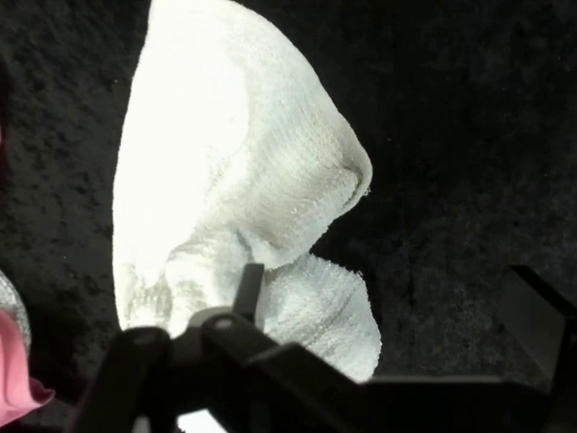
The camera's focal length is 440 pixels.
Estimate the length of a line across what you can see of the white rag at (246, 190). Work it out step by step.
Physical size ≈ 14.0 cm
Endpoints: (113, 190), (366, 190)
Size in pixels = 366 − 113 = 253 px
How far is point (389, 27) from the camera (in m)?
0.227
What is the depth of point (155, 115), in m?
0.222
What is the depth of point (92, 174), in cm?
25.5
